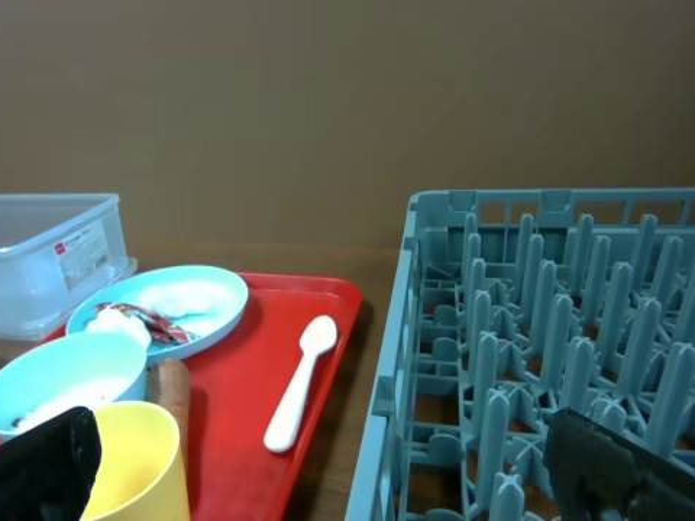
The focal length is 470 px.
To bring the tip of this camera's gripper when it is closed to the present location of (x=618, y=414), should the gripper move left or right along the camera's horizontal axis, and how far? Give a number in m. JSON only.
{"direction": "right", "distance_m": 0.180}

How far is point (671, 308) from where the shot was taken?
43.3 cm

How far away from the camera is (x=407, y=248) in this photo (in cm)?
39.6

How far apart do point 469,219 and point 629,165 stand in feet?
0.643

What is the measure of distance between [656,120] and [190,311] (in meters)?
0.543

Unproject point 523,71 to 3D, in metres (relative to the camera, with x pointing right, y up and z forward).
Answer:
(0.193, 0.208, 0.525)

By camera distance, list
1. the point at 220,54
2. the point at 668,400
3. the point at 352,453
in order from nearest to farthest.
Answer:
the point at 668,400
the point at 352,453
the point at 220,54

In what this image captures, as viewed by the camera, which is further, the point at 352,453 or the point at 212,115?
the point at 212,115

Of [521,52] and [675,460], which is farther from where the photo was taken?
[521,52]

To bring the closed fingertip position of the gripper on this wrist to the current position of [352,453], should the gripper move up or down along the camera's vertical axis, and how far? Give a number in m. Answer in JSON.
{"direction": "down", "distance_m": 0.100}

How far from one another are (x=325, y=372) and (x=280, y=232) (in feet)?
1.051

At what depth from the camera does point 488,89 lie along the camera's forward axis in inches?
21.24

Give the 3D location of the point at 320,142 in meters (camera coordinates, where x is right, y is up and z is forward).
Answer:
(-0.036, 0.153, 0.609)

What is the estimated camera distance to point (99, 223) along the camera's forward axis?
1.793 ft

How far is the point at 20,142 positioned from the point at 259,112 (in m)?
0.416

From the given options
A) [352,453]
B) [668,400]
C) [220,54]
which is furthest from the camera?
[220,54]

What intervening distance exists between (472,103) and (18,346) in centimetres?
56.4

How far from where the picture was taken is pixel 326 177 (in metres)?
0.627

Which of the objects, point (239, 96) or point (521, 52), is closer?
point (521, 52)

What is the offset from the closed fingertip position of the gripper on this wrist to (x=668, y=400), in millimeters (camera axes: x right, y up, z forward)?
(191, -47, 187)

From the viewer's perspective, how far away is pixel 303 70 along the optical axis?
1.885ft

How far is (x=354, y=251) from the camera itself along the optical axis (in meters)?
0.640

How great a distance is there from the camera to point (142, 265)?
63.8 centimetres

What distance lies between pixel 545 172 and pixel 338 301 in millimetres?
290

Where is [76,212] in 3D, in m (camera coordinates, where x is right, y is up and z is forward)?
(-0.364, 0.065, 0.606)

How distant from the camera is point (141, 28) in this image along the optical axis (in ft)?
1.949

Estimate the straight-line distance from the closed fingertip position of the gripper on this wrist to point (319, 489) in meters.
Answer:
0.237
